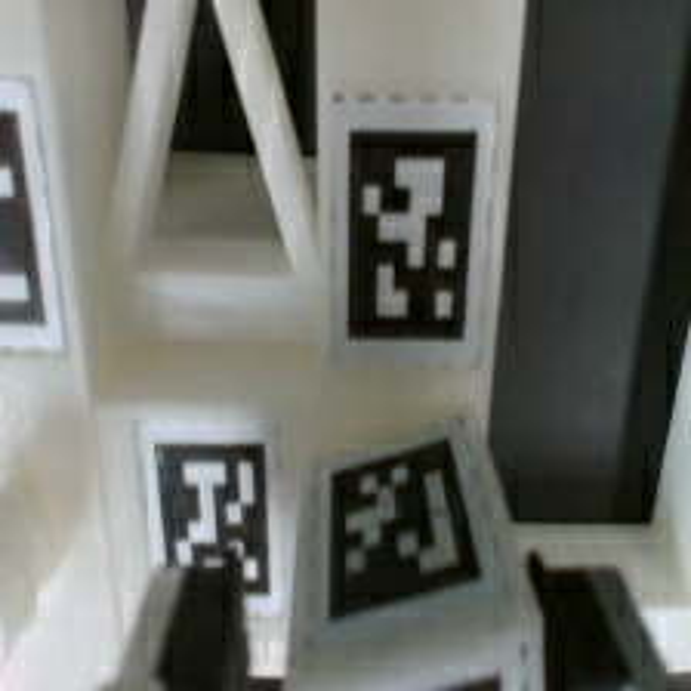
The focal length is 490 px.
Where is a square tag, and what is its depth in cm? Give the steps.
Position in the image: (211, 492)
Edges: (149, 518), (276, 518)
Apparent size = 276 - 149 = 127 px
True size ≈ 2.8 cm
Depth = focal length × true size / apparent size = 490 × 2.8 / 127 = 10.8 cm
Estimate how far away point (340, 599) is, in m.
0.07
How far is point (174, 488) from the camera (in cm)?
10.5
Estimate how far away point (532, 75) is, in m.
0.17
